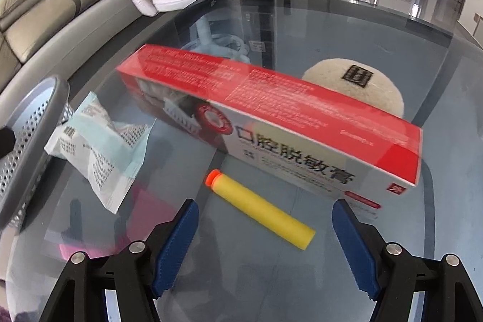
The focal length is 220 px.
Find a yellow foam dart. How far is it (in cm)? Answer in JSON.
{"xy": [261, 209], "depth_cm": 11.6}
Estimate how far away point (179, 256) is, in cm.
8.0
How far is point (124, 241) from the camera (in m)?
0.121
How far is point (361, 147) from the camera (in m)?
0.085
